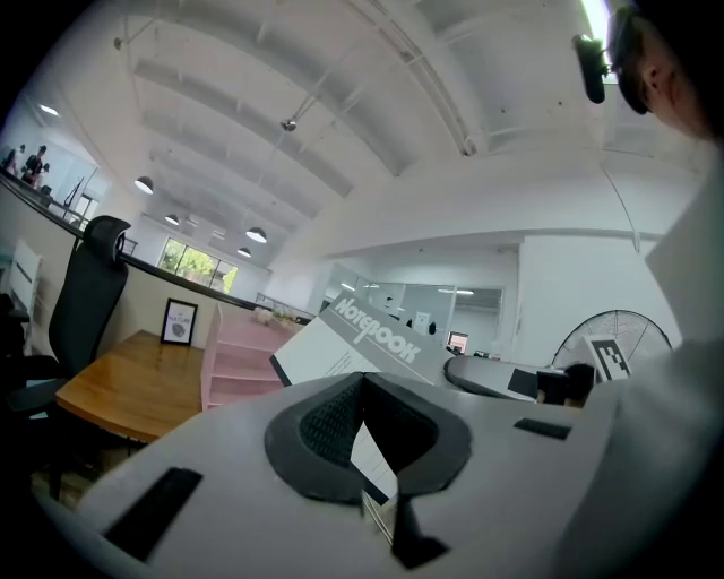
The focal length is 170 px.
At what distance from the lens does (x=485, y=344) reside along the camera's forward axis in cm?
307.1

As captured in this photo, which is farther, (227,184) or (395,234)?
(227,184)

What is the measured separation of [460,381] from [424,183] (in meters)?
2.535

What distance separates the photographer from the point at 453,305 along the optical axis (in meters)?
3.165

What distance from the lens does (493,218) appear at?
1.286 meters

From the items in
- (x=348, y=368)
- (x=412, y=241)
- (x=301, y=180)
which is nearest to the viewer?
(x=348, y=368)

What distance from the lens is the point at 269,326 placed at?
0.704 metres

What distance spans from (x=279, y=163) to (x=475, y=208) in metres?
3.558

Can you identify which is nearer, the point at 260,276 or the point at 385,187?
the point at 385,187

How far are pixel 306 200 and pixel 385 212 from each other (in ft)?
8.460

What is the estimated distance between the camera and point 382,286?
444.6 centimetres

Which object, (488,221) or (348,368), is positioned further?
(488,221)

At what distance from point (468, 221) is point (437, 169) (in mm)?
1069

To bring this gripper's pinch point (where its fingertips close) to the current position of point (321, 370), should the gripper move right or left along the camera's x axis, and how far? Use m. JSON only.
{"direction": "left", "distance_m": 0.051}

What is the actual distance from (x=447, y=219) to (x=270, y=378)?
194.1 cm

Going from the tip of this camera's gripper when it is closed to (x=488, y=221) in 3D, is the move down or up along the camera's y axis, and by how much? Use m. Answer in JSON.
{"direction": "up", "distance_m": 0.678}

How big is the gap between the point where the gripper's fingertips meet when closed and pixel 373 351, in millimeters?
59

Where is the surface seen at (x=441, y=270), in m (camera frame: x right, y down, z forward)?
(1.696, -0.377, 3.480)

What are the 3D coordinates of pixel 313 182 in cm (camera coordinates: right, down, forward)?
(-104.9, -226.7, 324.6)

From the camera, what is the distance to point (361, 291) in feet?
15.562

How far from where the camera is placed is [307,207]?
4.070m

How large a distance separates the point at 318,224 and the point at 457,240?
329.5cm

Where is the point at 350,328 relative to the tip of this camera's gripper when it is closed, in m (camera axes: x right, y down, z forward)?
(-0.022, -0.008, 0.078)

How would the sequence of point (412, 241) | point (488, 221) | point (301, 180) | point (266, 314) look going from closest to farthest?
point (266, 314) < point (488, 221) < point (412, 241) < point (301, 180)

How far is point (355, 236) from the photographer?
269.9 centimetres

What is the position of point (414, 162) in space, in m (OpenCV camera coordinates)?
(0.813, -1.992, 2.279)

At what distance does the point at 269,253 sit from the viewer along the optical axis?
5455 millimetres
